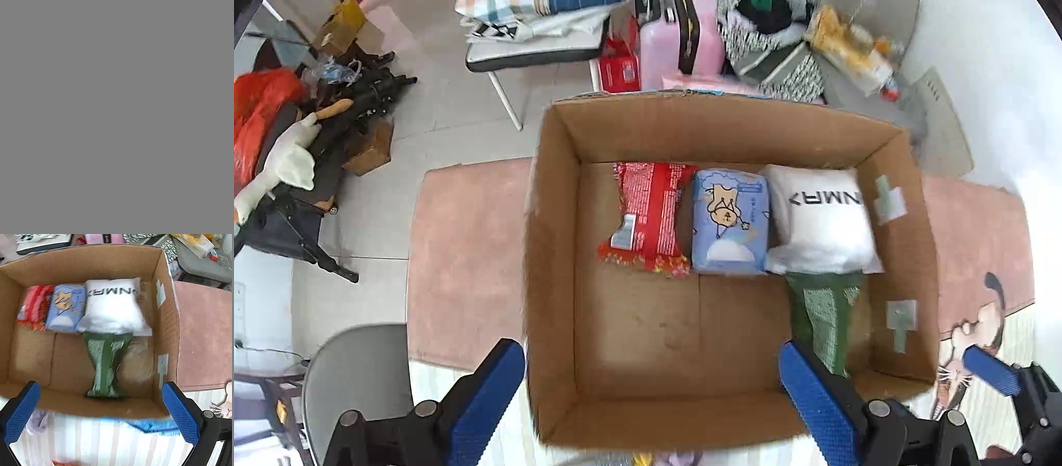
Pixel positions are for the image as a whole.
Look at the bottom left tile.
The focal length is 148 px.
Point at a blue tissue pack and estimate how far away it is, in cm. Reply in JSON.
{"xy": [66, 307], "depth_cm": 24.4}
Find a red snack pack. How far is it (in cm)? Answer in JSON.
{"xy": [33, 304], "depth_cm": 25.6}
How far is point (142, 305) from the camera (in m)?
0.267
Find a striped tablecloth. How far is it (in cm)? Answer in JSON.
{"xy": [114, 443], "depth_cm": 23.1}
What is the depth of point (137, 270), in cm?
23.3
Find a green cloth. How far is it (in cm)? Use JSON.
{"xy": [106, 362], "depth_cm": 20.1}
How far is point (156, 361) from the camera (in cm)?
23.6
